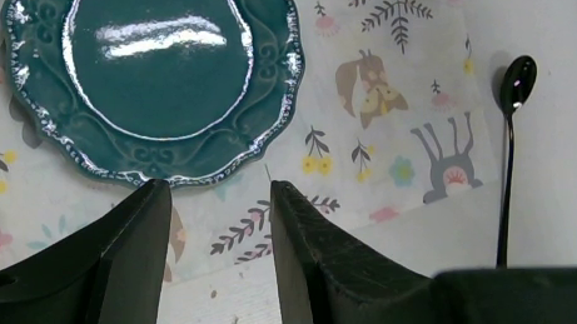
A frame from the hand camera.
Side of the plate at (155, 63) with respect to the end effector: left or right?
left
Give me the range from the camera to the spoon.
17.6 inches
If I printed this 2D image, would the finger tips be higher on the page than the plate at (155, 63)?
no
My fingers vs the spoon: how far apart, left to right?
right: 10.4 inches
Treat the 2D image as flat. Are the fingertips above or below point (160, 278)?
above
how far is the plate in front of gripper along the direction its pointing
6.8 inches
